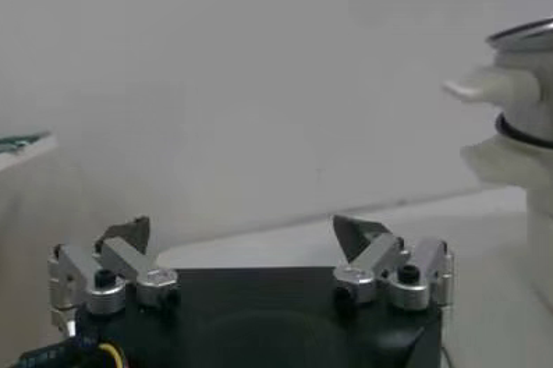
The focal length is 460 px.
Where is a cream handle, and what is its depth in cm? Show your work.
Location: (503, 87)
Edges: (446, 81), (539, 92)
Size in pixels = sqrt((539 - 446)^2 + (92 - 81)^2) = 94 px
Physical size ≈ 6.6 cm
Distance from the camera = focal length * physical size / size in pixels = 460 * 6.6 / 94 = 32.3 cm
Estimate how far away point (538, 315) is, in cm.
36.2
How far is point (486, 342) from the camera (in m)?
0.346
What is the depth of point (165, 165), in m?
0.708
